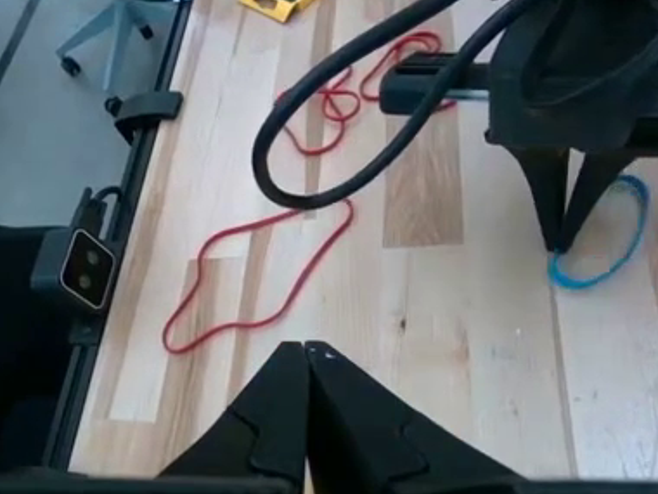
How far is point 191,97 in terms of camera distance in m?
0.465

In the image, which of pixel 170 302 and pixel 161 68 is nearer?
pixel 170 302

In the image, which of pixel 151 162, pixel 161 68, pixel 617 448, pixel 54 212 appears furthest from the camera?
pixel 54 212

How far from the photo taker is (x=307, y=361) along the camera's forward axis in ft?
0.302

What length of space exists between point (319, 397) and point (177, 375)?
275mm

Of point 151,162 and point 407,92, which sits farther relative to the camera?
point 151,162

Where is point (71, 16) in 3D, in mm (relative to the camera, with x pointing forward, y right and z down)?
(2239, -1072, -964)

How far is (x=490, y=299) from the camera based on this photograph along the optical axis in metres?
0.318

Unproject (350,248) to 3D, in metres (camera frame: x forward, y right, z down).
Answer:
(0.354, 0.012, 0.001)

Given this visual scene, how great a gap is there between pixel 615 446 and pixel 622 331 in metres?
0.056

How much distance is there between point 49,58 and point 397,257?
7.396 feet

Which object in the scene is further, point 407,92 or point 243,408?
point 407,92

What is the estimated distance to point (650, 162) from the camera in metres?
0.339

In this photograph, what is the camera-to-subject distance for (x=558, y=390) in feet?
0.938

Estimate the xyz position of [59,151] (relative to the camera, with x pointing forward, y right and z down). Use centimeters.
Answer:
(180.6, -91.4, -32.6)

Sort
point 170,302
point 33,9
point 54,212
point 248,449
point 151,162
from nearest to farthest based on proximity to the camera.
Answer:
point 248,449, point 170,302, point 151,162, point 54,212, point 33,9

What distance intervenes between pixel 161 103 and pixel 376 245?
0.763 ft

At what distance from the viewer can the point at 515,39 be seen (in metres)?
0.227

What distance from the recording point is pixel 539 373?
0.292 meters

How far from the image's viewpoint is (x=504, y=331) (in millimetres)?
306

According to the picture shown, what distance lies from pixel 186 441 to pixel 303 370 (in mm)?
254

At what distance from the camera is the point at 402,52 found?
430 millimetres

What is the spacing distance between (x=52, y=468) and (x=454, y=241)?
28.0 centimetres
